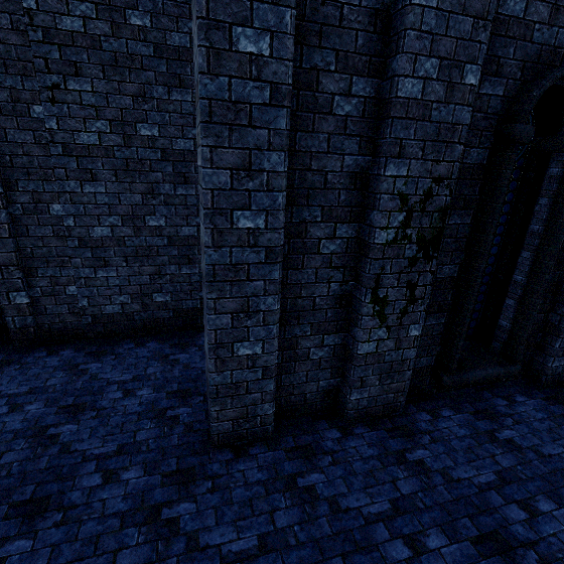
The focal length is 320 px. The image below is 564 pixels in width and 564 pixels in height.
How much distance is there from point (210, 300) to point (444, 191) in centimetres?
295

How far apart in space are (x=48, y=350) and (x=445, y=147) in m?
7.18

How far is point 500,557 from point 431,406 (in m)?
2.14

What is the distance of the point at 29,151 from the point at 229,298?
4.51 meters

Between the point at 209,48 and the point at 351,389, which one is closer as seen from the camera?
the point at 209,48

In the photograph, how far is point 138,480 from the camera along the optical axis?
11.9ft

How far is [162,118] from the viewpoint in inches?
219

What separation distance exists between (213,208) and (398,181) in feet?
6.68

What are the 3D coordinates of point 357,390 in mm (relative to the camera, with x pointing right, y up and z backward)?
(1043, -1514, -4472)

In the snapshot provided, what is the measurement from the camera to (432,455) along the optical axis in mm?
4195

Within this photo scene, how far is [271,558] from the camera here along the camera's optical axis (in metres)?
2.97

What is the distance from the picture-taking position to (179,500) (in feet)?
11.3

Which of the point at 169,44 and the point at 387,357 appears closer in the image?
the point at 387,357

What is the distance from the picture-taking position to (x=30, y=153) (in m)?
5.19

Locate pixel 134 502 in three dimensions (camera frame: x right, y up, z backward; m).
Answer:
(-1.59, -2.37, -3.40)

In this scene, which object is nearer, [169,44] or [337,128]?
[337,128]

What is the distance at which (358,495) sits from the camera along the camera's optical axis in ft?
11.9

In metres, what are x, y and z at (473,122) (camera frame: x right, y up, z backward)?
(2.29, 1.90, -3.92)

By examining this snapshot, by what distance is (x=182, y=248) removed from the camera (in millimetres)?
6376

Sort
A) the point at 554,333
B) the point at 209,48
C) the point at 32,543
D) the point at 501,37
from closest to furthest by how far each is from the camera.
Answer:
the point at 209,48 → the point at 32,543 → the point at 501,37 → the point at 554,333

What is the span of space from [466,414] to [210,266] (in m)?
4.52

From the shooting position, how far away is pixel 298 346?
14.1 feet

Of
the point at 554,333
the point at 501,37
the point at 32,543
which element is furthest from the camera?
the point at 554,333
